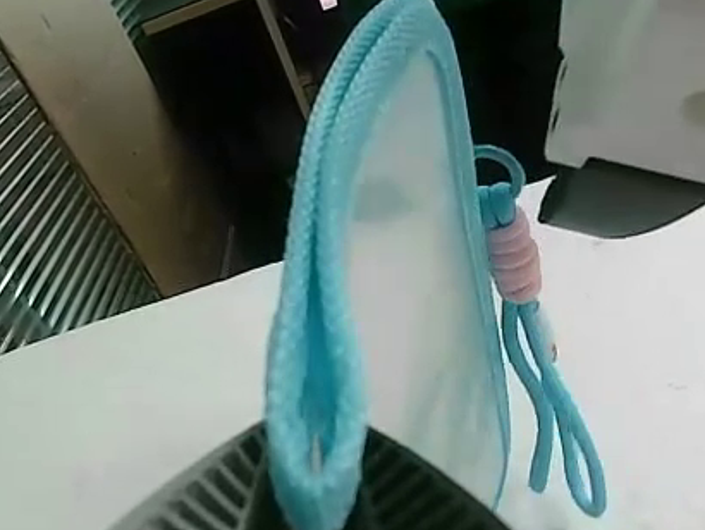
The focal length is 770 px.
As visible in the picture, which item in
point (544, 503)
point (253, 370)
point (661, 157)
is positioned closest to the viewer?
point (661, 157)

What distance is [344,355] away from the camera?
0.12 metres

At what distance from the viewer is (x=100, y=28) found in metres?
1.55

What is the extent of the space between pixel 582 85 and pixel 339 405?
7.5 centimetres

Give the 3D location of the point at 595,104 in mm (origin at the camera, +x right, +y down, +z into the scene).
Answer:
(44, -29, 141)

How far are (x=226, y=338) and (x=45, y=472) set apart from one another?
12.6cm

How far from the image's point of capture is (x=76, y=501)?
40.2 centimetres

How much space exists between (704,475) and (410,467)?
22.1cm

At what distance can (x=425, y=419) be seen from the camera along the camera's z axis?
0.18 metres

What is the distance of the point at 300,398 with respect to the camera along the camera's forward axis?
12.0 centimetres

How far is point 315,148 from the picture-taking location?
0.445 feet

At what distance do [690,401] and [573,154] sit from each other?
215mm

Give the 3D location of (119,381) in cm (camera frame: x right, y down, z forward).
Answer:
(-14.5, 7.2, 48.3)

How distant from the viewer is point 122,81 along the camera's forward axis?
1.59 metres

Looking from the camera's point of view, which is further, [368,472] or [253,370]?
[253,370]

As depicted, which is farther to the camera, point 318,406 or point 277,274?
point 277,274

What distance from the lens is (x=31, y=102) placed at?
1264 millimetres

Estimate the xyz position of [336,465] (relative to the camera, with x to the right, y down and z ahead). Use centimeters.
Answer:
(-0.2, 3.0, 11.5)

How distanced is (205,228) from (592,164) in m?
1.73

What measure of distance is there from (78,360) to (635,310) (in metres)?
0.35

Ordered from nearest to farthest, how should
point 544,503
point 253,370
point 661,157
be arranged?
point 661,157 < point 544,503 < point 253,370

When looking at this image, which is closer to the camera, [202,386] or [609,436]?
[609,436]

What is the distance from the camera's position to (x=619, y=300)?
39.1 centimetres
